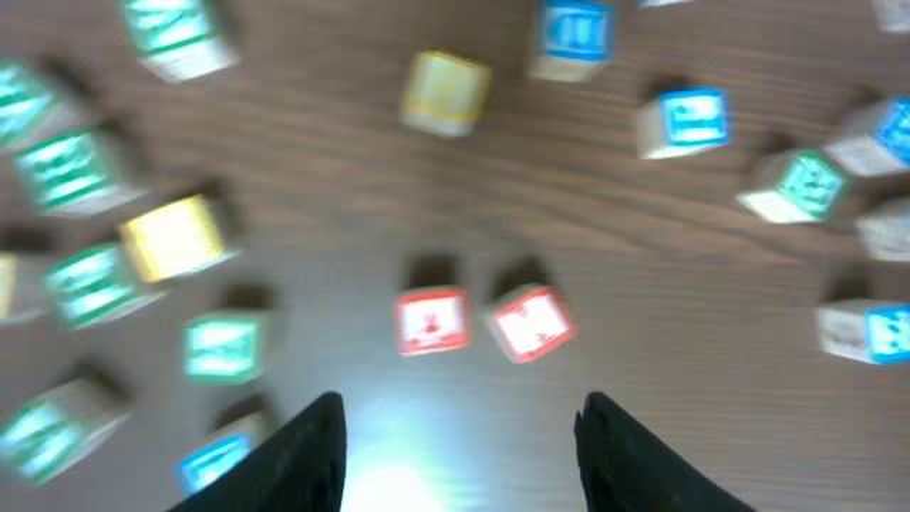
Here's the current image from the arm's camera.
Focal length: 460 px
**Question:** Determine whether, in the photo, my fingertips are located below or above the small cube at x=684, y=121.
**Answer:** Below

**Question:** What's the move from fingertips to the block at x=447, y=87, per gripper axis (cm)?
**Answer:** Left 0.5 centimetres, up 4.7 centimetres, forward 16.7 centimetres

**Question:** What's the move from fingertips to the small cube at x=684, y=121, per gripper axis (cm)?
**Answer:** Right 11.7 centimetres, up 3.0 centimetres, forward 17.4 centimetres

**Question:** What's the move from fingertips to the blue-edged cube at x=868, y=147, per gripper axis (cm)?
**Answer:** Right 23.2 centimetres, up 1.4 centimetres, forward 19.0 centimetres

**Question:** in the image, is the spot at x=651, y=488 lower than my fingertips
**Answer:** Yes

